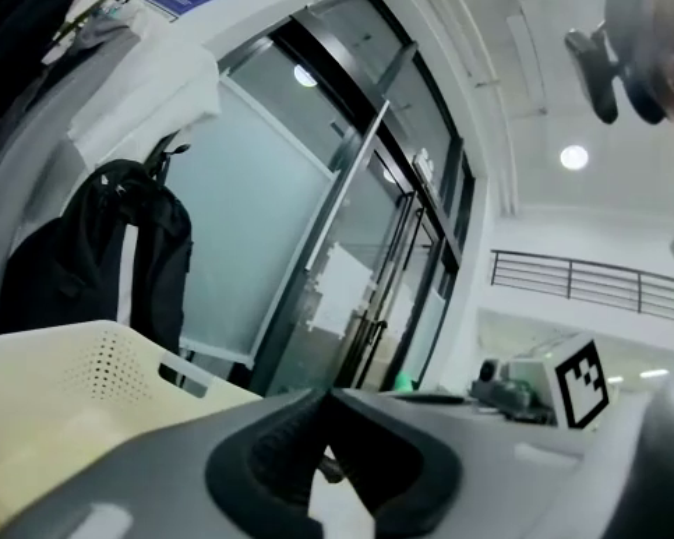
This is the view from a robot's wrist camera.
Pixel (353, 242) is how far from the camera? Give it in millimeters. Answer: It's about 1488 mm away.
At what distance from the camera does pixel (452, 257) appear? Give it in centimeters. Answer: Its depth is about 295.8 cm.
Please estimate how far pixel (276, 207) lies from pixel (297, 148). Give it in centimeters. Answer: 38.3 cm or so.
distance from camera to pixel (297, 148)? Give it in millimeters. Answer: Somewhere near 1138 mm.
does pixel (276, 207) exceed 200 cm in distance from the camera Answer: No
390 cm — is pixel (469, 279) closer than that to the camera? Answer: Yes
